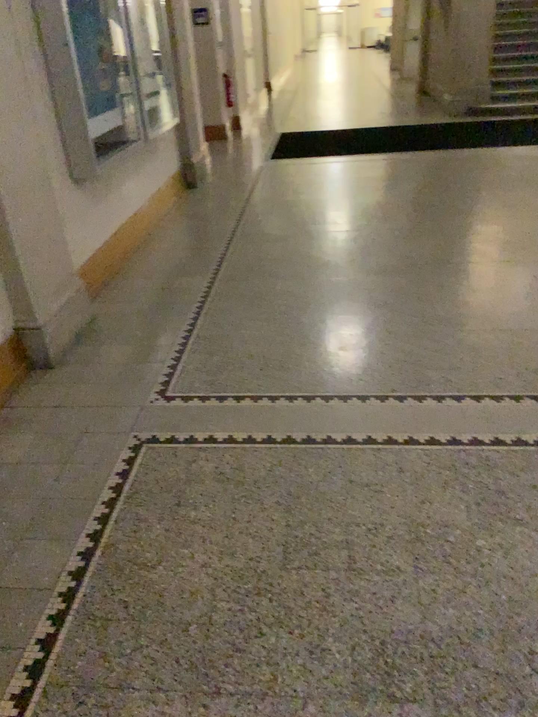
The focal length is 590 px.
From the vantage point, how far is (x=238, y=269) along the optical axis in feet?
13.6

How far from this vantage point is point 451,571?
1788 millimetres

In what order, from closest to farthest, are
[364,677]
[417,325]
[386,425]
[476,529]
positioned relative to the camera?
[364,677] → [476,529] → [386,425] → [417,325]

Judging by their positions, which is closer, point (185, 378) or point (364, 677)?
point (364, 677)

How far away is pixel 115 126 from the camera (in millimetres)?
4371

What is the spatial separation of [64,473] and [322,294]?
1.97 meters

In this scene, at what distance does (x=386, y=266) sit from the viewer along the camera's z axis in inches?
158

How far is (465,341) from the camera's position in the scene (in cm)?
306

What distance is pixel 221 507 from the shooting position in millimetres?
2096

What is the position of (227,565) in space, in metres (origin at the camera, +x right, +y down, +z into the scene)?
(-0.13, 0.67, 1.86)

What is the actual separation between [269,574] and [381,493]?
0.53m

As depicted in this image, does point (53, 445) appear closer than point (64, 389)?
Yes

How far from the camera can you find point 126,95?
4512 mm

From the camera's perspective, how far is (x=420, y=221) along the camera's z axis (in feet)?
15.7

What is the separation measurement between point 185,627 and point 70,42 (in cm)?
343

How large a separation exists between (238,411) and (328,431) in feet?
1.37

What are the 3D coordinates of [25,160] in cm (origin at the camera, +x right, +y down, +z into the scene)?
(-120, -95, 294)

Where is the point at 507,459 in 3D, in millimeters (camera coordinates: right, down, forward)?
(891, 405, 2209)

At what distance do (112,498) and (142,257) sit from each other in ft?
8.59

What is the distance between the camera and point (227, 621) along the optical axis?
1679 mm

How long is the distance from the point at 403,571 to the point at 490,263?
2.74 meters

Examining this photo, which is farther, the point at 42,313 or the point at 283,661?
the point at 42,313

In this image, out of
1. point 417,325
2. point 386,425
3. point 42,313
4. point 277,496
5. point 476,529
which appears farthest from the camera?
point 417,325
